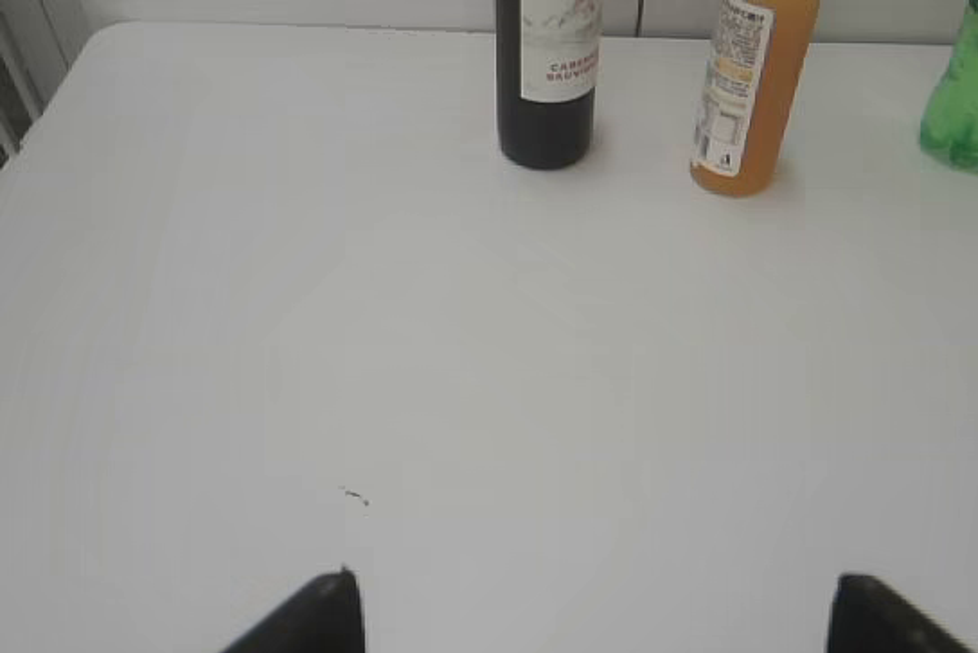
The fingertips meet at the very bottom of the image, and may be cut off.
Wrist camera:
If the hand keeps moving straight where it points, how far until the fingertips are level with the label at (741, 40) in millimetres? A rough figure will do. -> 391
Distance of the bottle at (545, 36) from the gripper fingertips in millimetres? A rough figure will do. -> 416
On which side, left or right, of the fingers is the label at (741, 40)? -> right
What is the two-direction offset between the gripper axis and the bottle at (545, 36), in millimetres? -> 23 left, 91 up
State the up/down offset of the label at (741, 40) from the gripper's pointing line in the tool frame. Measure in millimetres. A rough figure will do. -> 89 up
